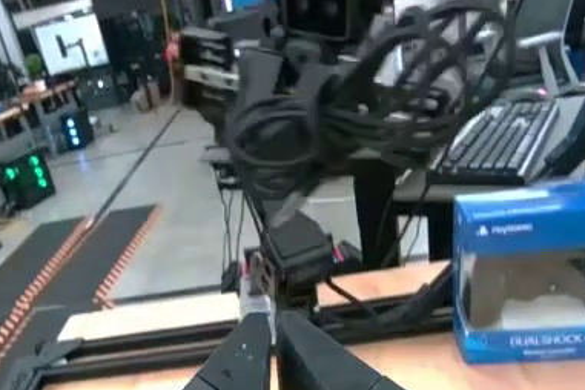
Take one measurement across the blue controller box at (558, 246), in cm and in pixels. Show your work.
True size ≈ 19.0 cm
Edge pixels: (556, 183), (564, 358)
Size in pixels = √((564 − 556)² + (358 − 183)²) = 175 px
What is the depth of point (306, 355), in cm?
8.3
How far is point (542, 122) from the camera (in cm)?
97.0
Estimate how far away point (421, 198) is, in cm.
85.3
